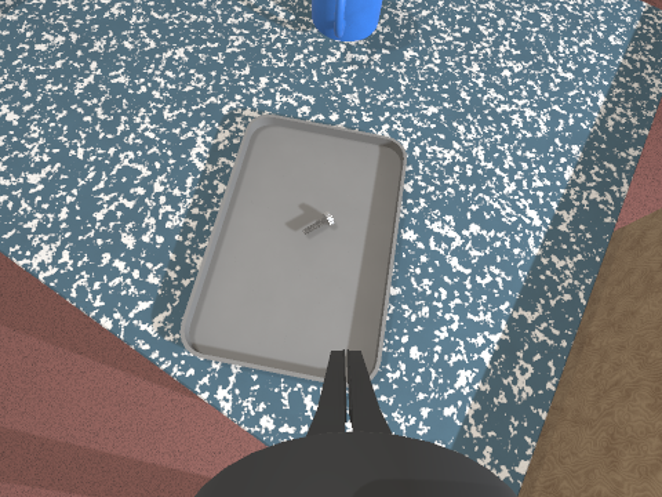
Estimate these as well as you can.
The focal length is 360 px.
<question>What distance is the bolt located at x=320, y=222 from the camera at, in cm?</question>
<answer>34 cm</answer>
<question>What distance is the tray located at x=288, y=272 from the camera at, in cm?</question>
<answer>33 cm</answer>
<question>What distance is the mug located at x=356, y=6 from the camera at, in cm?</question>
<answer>40 cm</answer>
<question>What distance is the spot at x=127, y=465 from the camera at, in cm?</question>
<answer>109 cm</answer>
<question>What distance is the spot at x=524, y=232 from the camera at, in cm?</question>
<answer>37 cm</answer>
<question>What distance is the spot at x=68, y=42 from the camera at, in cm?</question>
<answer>42 cm</answer>
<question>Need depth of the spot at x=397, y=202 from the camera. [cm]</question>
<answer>35 cm</answer>
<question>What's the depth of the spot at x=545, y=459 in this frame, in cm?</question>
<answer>66 cm</answer>
